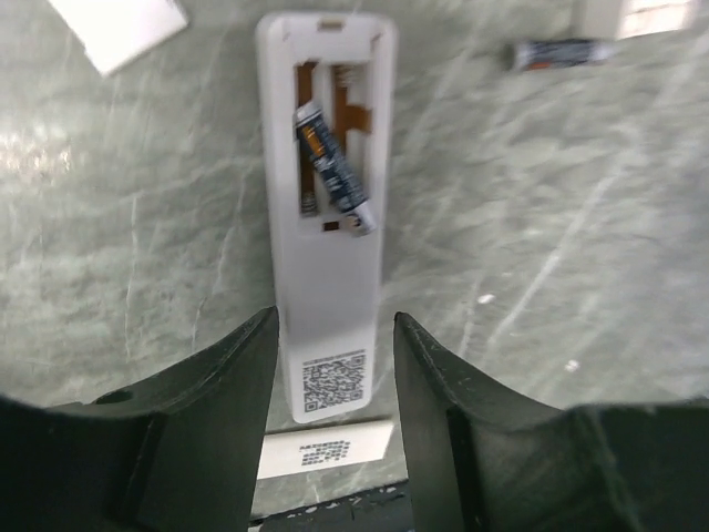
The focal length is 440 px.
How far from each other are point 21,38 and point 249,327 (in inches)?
3.63

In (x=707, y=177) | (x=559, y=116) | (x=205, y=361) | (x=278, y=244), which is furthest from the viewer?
(x=707, y=177)

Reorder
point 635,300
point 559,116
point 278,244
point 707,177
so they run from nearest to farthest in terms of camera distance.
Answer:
point 278,244 → point 559,116 → point 707,177 → point 635,300

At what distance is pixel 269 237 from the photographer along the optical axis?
0.157 metres

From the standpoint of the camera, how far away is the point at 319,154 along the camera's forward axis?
0.125 m

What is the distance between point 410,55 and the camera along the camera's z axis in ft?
0.467

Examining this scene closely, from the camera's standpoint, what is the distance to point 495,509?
0.054 meters

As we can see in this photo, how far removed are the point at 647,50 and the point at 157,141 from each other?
0.628ft

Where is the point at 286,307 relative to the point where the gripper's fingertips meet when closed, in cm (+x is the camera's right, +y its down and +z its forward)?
(-1.7, -0.4, 0.1)

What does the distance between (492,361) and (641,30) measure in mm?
166

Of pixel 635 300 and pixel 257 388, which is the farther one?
pixel 635 300

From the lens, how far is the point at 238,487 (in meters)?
0.101

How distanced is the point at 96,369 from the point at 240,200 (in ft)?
0.275

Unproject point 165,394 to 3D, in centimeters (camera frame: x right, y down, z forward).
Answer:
(-3.4, 2.2, 7.7)

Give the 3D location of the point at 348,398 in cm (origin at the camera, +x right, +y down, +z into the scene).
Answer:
(-0.2, 5.5, 18.3)

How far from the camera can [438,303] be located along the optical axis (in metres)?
0.204

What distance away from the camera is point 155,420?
5.9 cm

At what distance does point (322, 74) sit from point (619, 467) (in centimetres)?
11.9

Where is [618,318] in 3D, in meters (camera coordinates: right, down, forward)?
(0.166, 0.031, 0.268)

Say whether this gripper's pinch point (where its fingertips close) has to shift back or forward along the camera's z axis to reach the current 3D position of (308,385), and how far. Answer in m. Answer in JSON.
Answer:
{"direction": "forward", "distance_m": 0.021}

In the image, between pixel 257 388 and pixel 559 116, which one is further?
pixel 559 116

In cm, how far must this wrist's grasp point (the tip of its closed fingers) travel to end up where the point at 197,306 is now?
5.3

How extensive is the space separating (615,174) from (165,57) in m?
0.196

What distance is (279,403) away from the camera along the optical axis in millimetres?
200

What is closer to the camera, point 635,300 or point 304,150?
point 304,150

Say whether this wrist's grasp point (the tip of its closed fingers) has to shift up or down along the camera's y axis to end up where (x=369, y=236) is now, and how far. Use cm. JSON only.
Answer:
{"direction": "up", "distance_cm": 2.8}

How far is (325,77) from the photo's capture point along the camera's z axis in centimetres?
12.3
